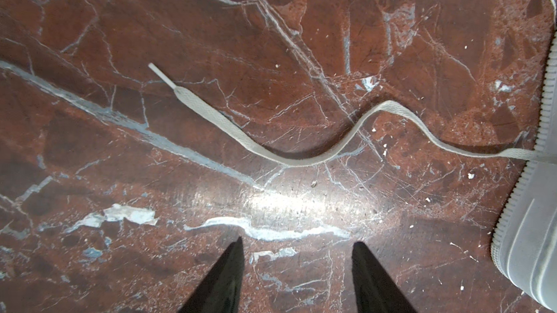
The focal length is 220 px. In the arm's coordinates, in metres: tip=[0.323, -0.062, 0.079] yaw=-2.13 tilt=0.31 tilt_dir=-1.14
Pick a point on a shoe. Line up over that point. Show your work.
Shoe: pixel (555, 246)
Where the gripper would land: (277, 180)
Gap right in the picture ≈ 0.206 m
Gap up in the picture ≈ -0.048 m
Picture right, in the arm's axes = (cos(yaw), sin(yaw)) = (cos(-2.13), sin(-2.13)) = (-0.531, -0.848)
Picture up, in the arm's axes = (-sin(yaw), cos(yaw)) = (0.848, -0.531)
Move = gap right × picture right + gap up × picture up = 0.206 × (-0.531, -0.848) + (-0.048) × (0.848, -0.531) = (-0.150, -0.149) m
Goal = tip + move = (0.323, -0.062) + (-0.150, -0.149) = (0.173, -0.211) m
Distance to move = √((-0.150)² + (-0.149)²) = 0.211 m
Lined up already (within 0.02 m)? 0.211 ≥ 0.02, so no
